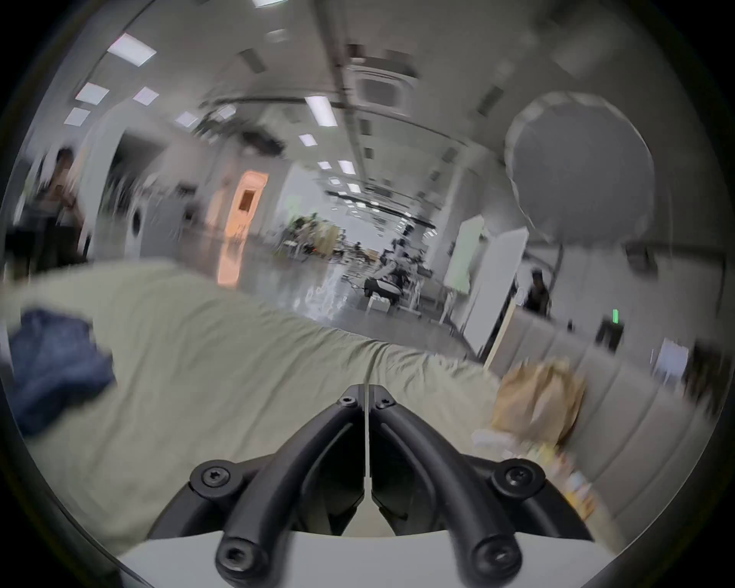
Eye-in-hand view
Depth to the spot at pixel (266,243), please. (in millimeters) 6485 millimeters
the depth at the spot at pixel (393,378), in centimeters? 71.7 centimeters
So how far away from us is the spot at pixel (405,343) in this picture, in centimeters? 263.2 centimeters
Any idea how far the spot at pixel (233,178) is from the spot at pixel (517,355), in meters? 8.491 meters
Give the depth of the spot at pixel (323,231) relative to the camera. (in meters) 6.902 meters
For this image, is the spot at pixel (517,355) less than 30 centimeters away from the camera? no
